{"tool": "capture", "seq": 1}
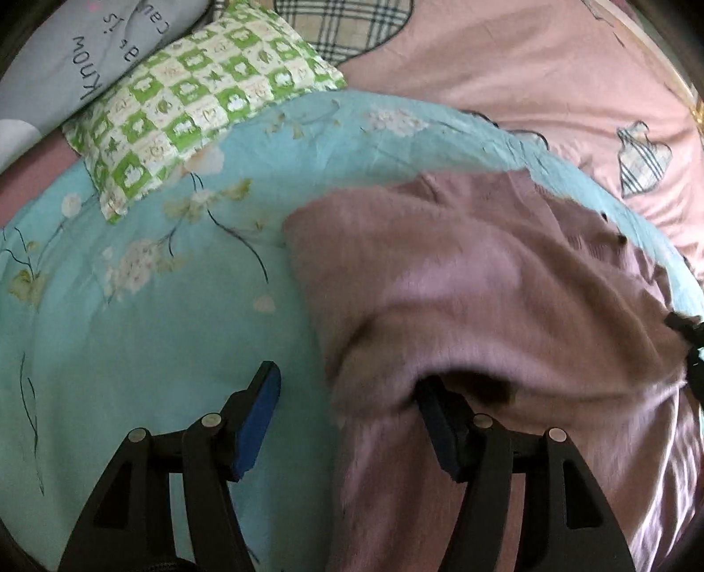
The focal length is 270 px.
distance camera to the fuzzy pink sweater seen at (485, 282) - 0.126 meters
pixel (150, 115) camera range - 0.200 meters
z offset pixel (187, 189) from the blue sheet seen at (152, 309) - 0.074 meters
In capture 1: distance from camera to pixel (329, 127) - 0.268 meters
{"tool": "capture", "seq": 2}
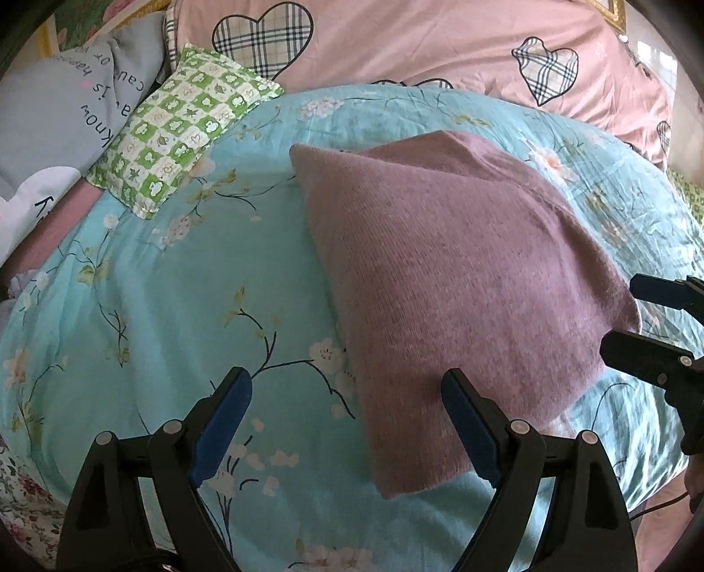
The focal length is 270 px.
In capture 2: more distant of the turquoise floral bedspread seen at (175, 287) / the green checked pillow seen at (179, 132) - the green checked pillow
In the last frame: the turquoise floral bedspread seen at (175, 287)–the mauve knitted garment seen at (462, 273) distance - 0.251 meters
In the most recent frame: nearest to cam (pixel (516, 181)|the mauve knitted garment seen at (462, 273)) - the mauve knitted garment seen at (462, 273)
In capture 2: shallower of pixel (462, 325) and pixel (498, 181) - pixel (462, 325)
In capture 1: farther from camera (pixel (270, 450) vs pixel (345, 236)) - pixel (345, 236)
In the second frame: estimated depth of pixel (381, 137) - 0.349 meters
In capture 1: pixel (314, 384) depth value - 0.127 meters
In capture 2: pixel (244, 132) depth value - 0.383 meters
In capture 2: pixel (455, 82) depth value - 0.429 meters
